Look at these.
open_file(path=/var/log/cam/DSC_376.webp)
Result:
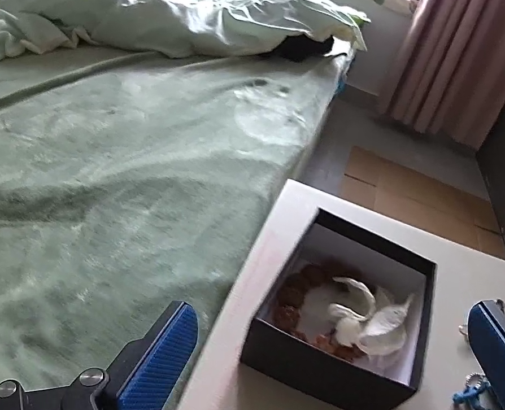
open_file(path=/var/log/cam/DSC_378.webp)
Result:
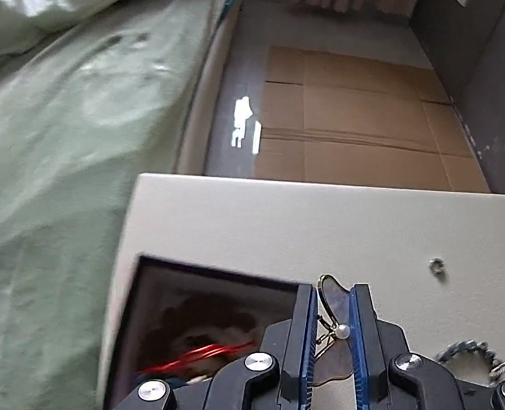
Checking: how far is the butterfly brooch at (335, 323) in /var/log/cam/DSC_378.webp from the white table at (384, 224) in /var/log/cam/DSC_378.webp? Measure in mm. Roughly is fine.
Around 174 millimetres.
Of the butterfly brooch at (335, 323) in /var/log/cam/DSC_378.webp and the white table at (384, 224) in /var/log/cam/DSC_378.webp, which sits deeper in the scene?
The white table is farther.
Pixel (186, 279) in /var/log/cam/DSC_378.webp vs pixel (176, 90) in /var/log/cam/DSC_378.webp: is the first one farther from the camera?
No.
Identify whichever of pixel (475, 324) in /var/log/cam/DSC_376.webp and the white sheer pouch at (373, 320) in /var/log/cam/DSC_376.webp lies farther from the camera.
The farther one is the white sheer pouch at (373, 320) in /var/log/cam/DSC_376.webp.
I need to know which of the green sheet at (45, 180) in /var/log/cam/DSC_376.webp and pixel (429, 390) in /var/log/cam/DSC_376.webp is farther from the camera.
The green sheet at (45, 180) in /var/log/cam/DSC_376.webp is more distant.
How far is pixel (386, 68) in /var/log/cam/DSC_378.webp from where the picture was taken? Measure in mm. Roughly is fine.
Estimated at 1189 millimetres.
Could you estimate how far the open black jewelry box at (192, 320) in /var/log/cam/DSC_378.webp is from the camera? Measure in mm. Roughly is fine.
Close to 217 millimetres.
